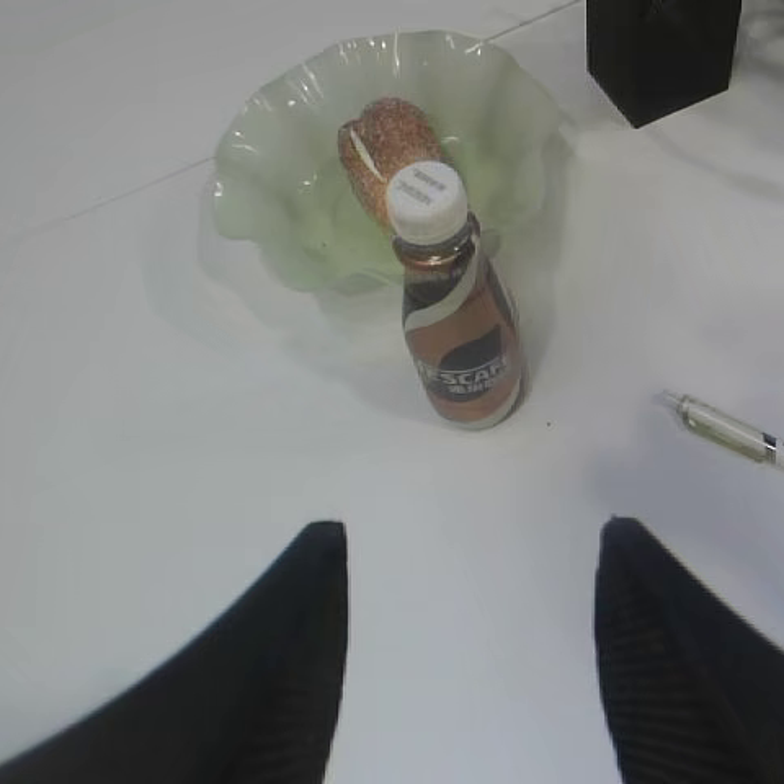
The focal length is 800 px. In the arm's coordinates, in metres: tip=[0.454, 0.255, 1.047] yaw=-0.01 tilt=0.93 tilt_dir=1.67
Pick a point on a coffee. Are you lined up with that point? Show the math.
Coffee: at (458, 329)
Going straight down, the gripper lands at: (551, 771)
Error right in the image ≈ -0.029 m
Error up in the image ≈ 0.169 m
Image right, in the arm's axes = (cos(yaw), sin(yaw)) = (cos(-0.01), sin(-0.01)) = (1.000, -0.010)
Image up, in the arm's axes = (-sin(yaw), cos(yaw)) = (0.010, 1.000)
Move = error right × image right + error up × image up = -0.029 × (1.000, -0.010) + 0.169 × (0.010, 1.000) = (-0.027, 0.169) m
Target = tip + move = (0.454, 0.255) + (-0.027, 0.169) = (0.427, 0.424) m
Length of the move = √((-0.027)² + 0.169²) = 0.171 m
Lined up (within 0.02 m)? 0.171 ≥ 0.02, so no
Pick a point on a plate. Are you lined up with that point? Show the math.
Plate: at (283, 213)
Going straight down, the gripper lands at: (551, 771)
Error right in the image ≈ -0.156 m
Error up in the image ≈ 0.323 m
Image right, in the arm's axes = (cos(yaw), sin(yaw)) = (cos(-0.01), sin(-0.01)) = (1.000, -0.010)
Image up, in the arm's axes = (-sin(yaw), cos(yaw)) = (0.010, 1.000)
Move = error right × image right + error up × image up = -0.156 × (1.000, -0.010) + 0.323 × (0.010, 1.000) = (-0.153, 0.325) m
Target = tip + move = (0.454, 0.255) + (-0.153, 0.325) = (0.301, 0.580) m
Length of the move = √((-0.153)² + 0.325²) = 0.359 m
Lined up (within 0.02 m)? 0.359 ≥ 0.02, so no
